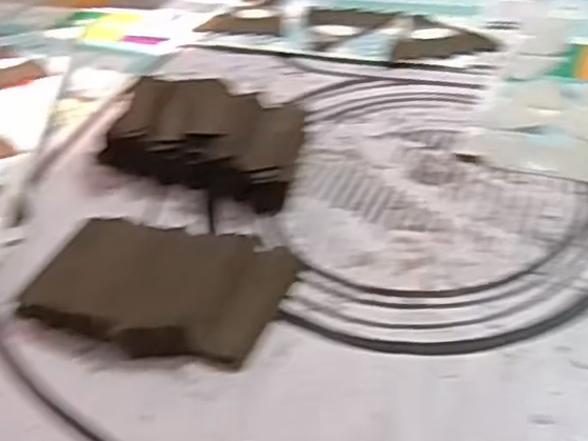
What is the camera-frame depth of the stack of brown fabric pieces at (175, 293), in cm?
54.2
